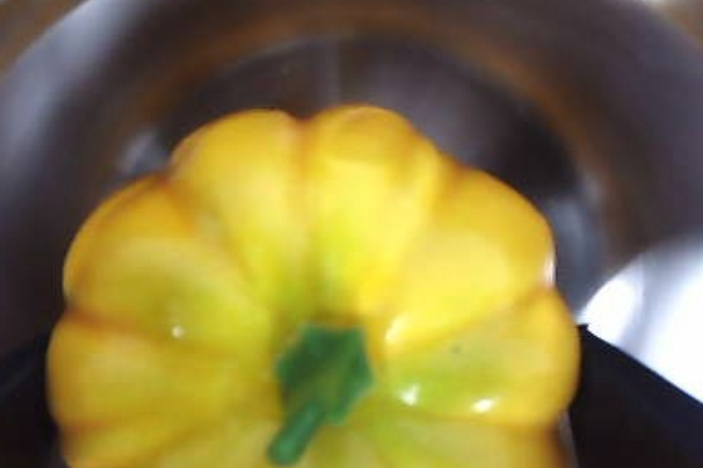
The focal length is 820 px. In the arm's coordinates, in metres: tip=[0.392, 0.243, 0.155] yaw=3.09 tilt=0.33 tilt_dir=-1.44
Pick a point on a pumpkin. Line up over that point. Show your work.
Pumpkin: pixel (262, 240)
Going straight down, the gripper lands at: (316, 359)
Gap right in the image ≈ -0.006 m
Gap up in the image ≈ 0.021 m
Image right, in the arm's axes = (cos(yaw), sin(yaw)) = (cos(3.09), sin(3.09)) = (-0.999, 0.052)
Image up, in the arm's axes = (-sin(yaw), cos(yaw)) = (-0.052, -0.999)
Move = gap right · image right + gap up · image up = -0.006 · (-0.999, 0.052) + 0.021 · (-0.052, -0.999) = (0.005, -0.021) m
New position = tip + move = (0.392, 0.243) + (0.005, -0.021) = (0.397, 0.222) m
Length of the move = √(0.005² + (-0.021)²) = 0.022 m
Already lined up (within 0.02 m)? 0.022 ≥ 0.02, so no
